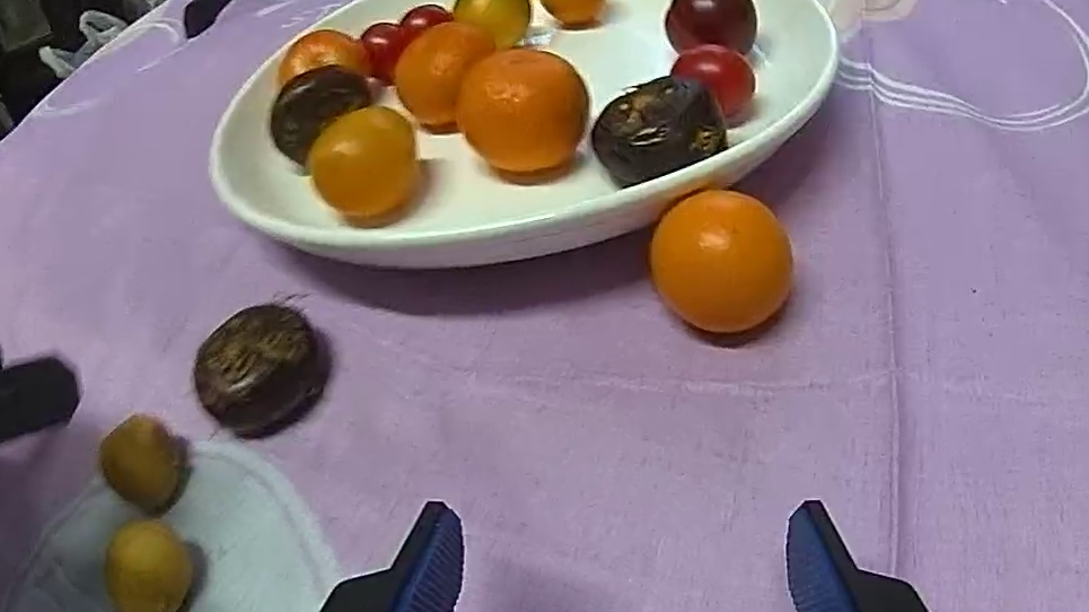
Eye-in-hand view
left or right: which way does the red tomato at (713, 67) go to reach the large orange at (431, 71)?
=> left
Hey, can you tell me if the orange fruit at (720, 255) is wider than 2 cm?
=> yes
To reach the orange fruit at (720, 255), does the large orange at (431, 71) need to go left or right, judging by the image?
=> right
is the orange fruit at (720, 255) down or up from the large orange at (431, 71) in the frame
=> down
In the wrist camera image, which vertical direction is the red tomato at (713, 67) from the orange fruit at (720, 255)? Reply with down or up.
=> up
